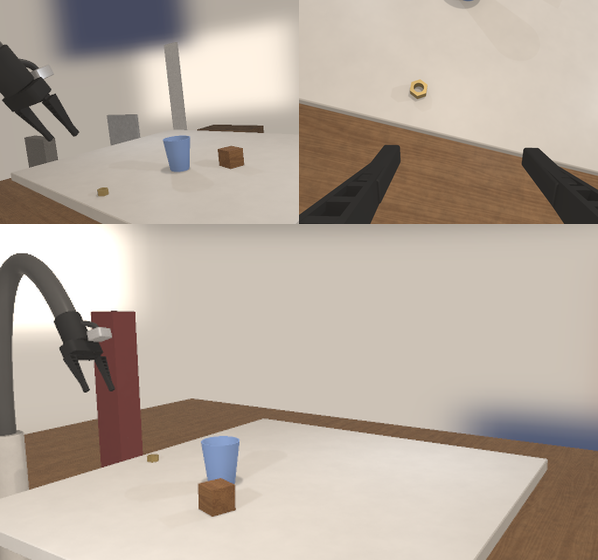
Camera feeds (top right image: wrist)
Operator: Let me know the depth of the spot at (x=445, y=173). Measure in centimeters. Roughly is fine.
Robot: Estimated at 118 cm.
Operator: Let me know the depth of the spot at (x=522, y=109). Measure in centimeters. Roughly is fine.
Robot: Estimated at 33 cm.
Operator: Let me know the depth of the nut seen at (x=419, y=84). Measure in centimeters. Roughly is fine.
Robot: Estimated at 31 cm.
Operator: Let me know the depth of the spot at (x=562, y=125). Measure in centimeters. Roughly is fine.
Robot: Estimated at 33 cm.
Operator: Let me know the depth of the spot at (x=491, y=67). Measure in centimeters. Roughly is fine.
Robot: Estimated at 35 cm.
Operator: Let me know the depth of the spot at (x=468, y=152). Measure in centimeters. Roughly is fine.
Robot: Estimated at 125 cm.
